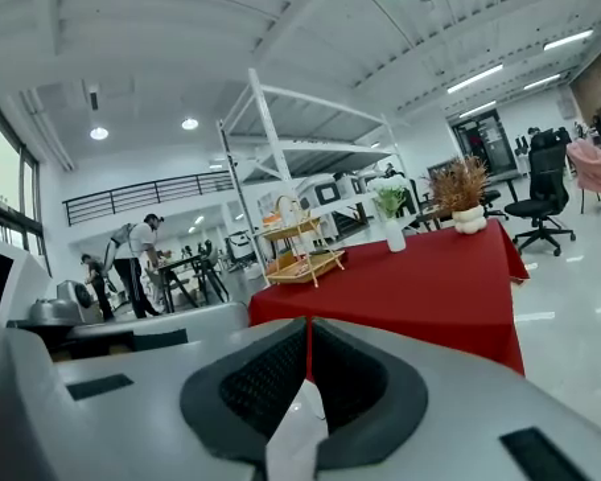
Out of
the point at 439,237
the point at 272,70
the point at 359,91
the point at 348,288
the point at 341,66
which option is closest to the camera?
the point at 348,288

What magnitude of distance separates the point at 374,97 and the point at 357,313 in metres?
4.174

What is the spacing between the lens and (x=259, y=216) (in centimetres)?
590.5

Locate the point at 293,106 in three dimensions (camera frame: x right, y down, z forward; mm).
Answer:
(-62, -1009, 1316)

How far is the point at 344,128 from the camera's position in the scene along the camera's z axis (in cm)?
199.9

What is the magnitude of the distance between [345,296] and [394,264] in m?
0.197

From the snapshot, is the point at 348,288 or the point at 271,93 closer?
the point at 348,288

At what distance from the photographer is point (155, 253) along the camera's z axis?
2450 millimetres

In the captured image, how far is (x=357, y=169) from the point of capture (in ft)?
7.981

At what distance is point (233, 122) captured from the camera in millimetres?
1302

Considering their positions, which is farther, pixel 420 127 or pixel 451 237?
pixel 420 127

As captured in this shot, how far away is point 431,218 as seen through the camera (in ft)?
5.601

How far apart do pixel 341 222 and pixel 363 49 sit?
388.7cm

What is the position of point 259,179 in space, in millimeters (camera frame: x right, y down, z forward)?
(-335, -492, 1548)

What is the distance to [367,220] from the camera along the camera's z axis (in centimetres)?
556.4

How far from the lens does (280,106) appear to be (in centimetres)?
127.5

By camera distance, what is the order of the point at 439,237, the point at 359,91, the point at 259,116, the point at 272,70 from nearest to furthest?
the point at 439,237 < the point at 259,116 < the point at 272,70 < the point at 359,91

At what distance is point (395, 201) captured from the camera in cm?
64.9

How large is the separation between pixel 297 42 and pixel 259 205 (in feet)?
14.937

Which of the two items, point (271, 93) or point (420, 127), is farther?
point (420, 127)

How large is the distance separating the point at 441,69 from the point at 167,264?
212.99 inches

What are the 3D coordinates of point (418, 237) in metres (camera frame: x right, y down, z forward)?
(0.490, -0.008, 0.755)

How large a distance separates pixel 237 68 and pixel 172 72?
28.20 inches
